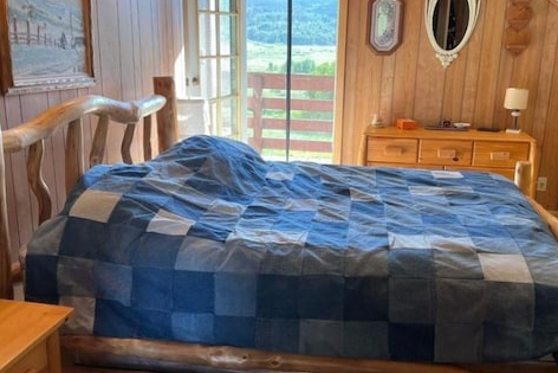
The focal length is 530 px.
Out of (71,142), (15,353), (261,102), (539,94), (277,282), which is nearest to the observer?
(15,353)

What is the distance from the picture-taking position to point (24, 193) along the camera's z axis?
88.4 inches

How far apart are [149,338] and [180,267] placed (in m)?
0.27

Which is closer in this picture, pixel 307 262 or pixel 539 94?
pixel 307 262

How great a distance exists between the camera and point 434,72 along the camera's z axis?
161 inches

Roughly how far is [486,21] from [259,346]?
130 inches

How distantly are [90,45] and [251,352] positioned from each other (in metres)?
1.77

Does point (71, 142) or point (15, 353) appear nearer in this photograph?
point (15, 353)

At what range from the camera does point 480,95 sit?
406cm

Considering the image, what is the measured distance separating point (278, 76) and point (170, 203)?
3.44 metres

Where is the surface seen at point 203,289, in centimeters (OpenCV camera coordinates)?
(-24, 33, 169)

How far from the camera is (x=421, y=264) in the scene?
1.64 m

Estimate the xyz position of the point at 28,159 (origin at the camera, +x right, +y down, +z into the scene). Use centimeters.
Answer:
(-91, -10, 196)

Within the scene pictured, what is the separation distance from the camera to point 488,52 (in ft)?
13.1

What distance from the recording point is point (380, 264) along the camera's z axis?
5.42ft

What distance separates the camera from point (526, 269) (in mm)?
1616

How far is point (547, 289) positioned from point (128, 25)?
2551 mm

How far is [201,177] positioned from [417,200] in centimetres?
94

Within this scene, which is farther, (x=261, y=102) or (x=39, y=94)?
(x=261, y=102)

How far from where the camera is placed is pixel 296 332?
5.43 ft

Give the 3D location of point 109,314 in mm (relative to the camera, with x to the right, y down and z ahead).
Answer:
(-559, 421, 1777)

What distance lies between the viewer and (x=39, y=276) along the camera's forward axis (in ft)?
5.89

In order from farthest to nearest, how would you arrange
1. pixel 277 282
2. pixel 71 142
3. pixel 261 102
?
pixel 261 102
pixel 71 142
pixel 277 282
